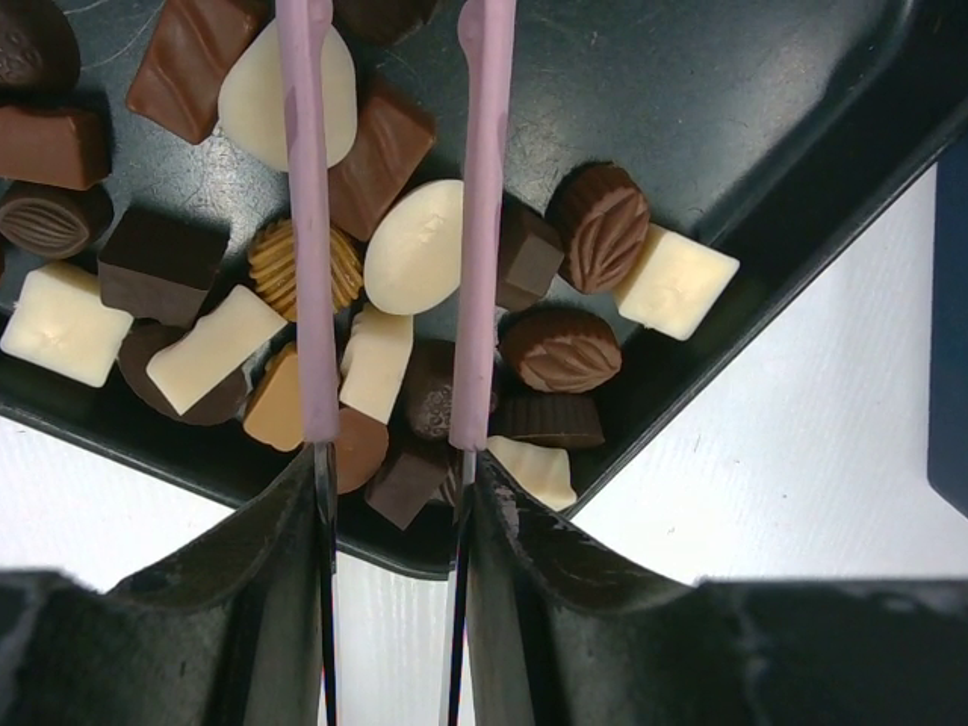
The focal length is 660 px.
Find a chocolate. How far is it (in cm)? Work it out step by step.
Location: (204, 31)
Opposite edges: (152, 37), (227, 73)
Apparent span = √((227 − 152)² + (73 − 37)²) = 83 px
Real span ≈ 1.7 cm
Distance = focal length × real span ÷ apparent span = 660 × 1.7 ÷ 83 = 13.5 cm
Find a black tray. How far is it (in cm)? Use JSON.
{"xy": [775, 109], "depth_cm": 17.8}
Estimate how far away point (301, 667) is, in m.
0.090
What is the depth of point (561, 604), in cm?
5.6
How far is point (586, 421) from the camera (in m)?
0.203
